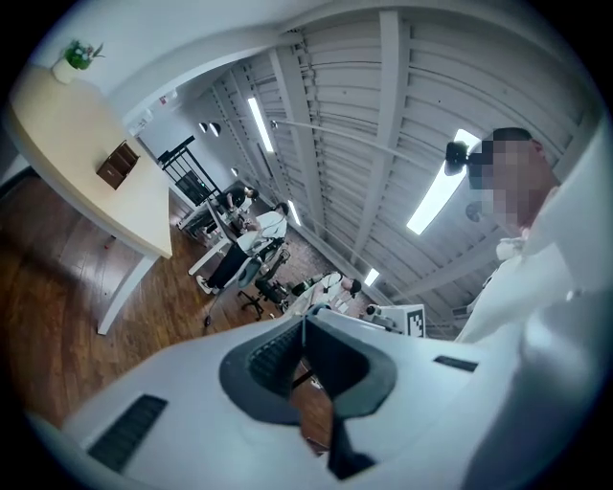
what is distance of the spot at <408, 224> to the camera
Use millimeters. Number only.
1401
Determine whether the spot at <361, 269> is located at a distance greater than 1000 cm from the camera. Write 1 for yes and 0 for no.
0
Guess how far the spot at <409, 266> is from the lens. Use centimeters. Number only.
265.4
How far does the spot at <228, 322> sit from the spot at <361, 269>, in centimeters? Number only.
364.9
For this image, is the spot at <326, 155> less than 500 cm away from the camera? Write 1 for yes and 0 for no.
1
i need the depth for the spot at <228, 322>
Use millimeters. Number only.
1521
